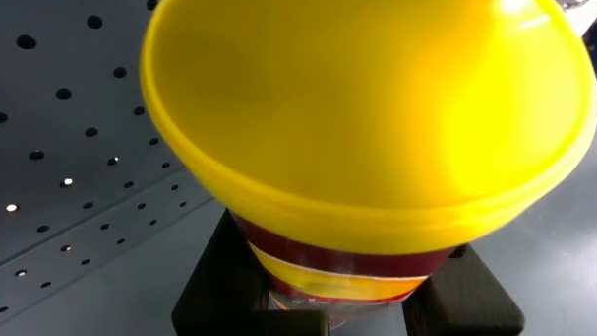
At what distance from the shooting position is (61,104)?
16.6cm

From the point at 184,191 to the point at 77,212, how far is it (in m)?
0.071

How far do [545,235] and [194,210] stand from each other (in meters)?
0.290

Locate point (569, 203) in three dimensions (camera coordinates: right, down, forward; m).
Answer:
(0.240, 0.031, 0.277)

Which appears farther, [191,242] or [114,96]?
[191,242]

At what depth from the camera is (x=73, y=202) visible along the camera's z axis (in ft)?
0.657

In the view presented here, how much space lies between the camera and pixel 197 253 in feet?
0.811

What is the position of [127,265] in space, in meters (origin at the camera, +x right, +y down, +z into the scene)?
(-0.129, 0.073, 0.242)

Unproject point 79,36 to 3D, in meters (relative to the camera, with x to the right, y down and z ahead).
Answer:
(-0.103, -0.061, 0.152)

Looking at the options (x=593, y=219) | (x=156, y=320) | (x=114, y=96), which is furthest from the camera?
(x=593, y=219)

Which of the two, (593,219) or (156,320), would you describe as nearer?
(156,320)

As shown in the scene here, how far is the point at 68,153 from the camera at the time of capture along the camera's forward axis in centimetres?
18.2

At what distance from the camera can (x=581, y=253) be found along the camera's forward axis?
0.246m

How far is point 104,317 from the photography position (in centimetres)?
21.9

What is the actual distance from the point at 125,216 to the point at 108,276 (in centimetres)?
4.8

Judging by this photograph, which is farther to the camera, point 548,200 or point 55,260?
point 548,200

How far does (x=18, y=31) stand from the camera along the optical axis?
139mm

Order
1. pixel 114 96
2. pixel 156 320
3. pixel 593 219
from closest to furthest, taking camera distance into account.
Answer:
pixel 114 96 < pixel 156 320 < pixel 593 219

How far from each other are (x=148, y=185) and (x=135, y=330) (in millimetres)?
97

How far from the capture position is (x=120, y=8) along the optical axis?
0.508ft

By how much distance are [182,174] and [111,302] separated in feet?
0.331

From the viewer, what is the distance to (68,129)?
0.574 ft

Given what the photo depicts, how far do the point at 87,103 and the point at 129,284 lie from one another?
0.438 ft
